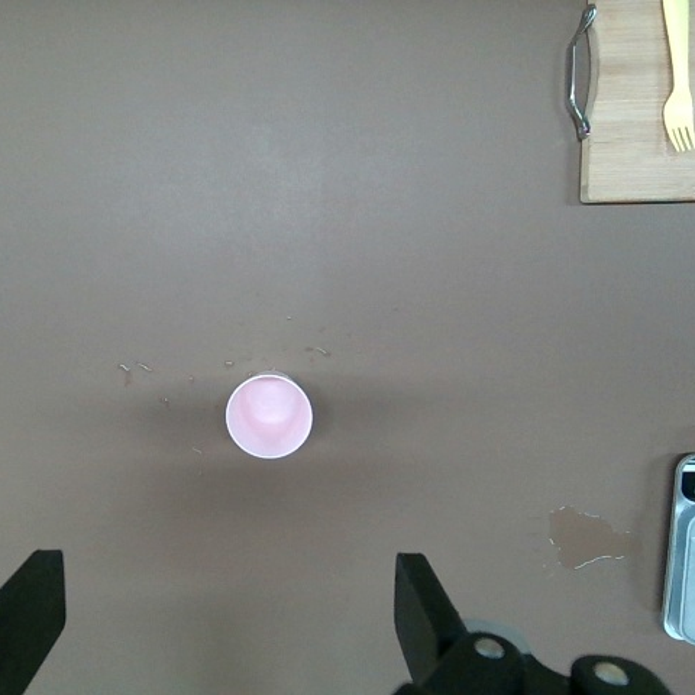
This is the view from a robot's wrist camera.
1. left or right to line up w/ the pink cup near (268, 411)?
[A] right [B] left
A
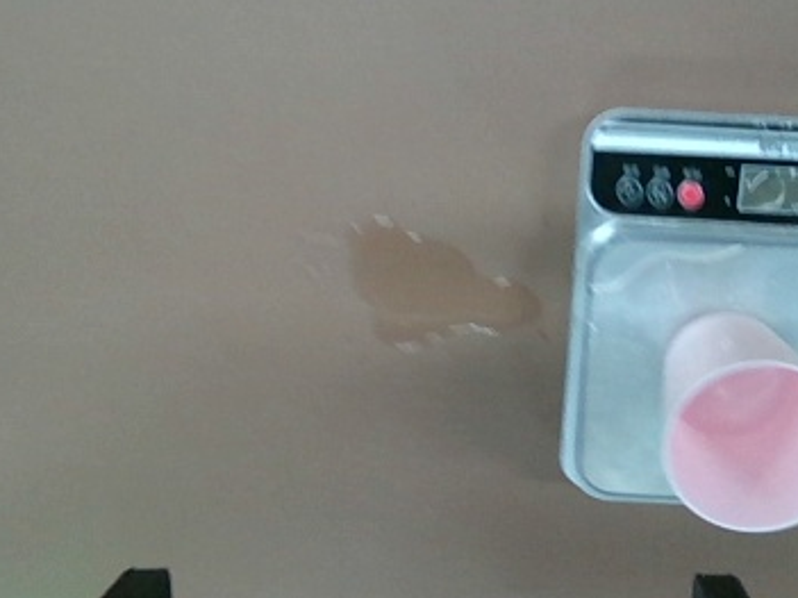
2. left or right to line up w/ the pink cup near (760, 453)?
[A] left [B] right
B
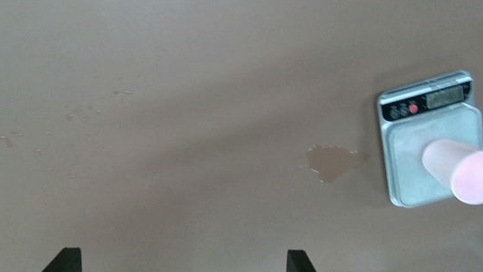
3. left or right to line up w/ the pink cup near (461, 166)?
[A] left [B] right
B
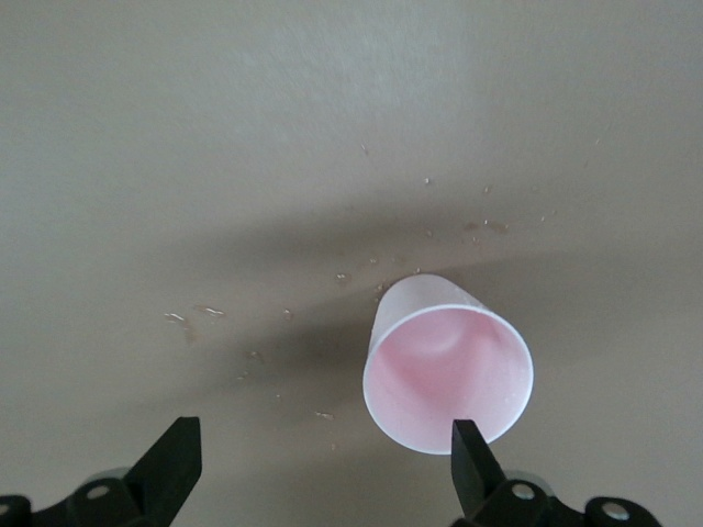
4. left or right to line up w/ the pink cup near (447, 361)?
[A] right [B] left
A
